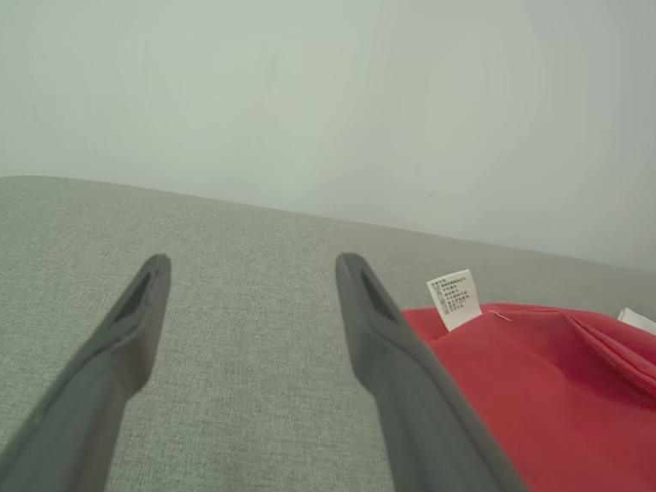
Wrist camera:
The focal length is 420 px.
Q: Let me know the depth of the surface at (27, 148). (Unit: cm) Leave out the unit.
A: 53.0
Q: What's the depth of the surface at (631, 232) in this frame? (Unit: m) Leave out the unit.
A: 0.741
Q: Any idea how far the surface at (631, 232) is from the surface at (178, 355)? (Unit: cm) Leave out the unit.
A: 77.0
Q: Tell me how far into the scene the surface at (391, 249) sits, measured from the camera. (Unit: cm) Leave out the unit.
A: 42.7
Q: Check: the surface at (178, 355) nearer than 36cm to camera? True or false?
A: True.
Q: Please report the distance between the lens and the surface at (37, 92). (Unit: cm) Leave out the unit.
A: 50.2
